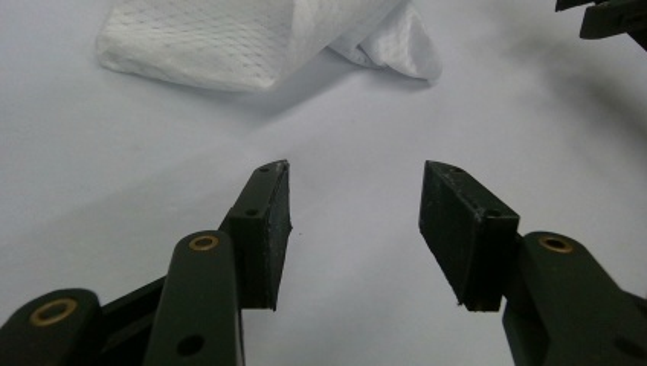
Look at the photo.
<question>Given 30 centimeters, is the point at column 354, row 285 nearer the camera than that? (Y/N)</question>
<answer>Y</answer>
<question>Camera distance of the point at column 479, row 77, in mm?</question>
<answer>259 millimeters</answer>
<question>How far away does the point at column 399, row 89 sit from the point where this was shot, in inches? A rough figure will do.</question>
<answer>9 inches</answer>
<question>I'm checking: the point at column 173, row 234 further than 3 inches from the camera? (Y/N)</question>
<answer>Y</answer>
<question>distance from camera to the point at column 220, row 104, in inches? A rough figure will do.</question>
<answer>7 inches</answer>
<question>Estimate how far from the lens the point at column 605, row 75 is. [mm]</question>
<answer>333 millimeters</answer>
